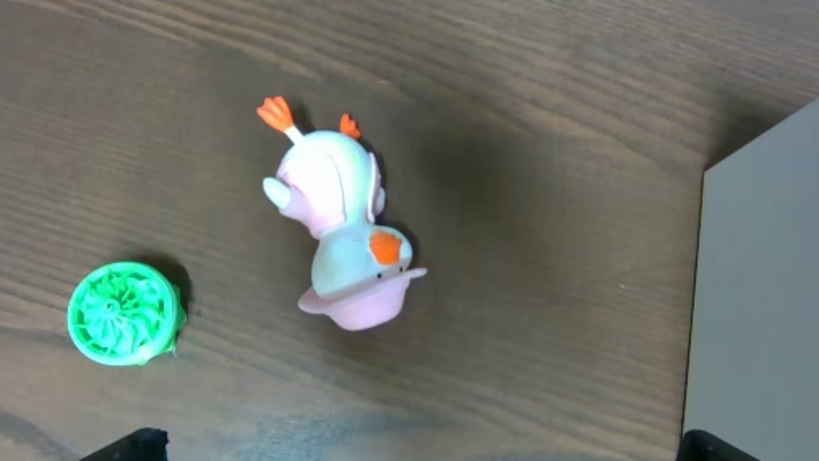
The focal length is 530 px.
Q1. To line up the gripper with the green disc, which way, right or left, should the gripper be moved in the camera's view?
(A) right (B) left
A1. B

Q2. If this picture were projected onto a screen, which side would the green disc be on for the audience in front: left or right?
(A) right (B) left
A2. B

